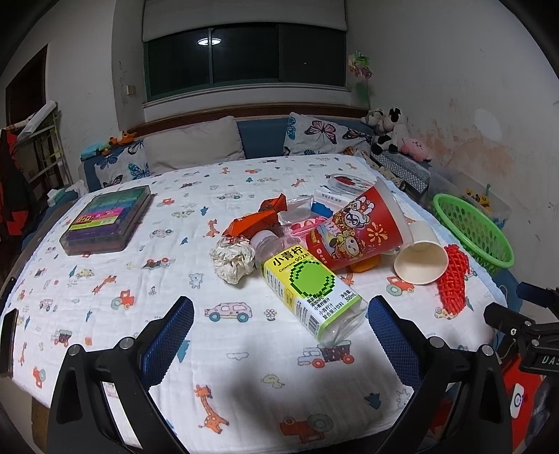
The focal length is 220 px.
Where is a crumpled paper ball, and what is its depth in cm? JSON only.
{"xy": [233, 257], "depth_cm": 23.7}
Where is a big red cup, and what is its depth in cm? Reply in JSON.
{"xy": [360, 231], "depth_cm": 21.6}
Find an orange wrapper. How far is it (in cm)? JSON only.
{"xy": [259, 220], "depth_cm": 26.7}
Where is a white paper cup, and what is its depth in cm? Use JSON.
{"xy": [421, 258], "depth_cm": 24.8}
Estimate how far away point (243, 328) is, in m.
0.215
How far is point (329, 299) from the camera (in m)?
0.192
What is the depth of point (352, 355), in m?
0.185
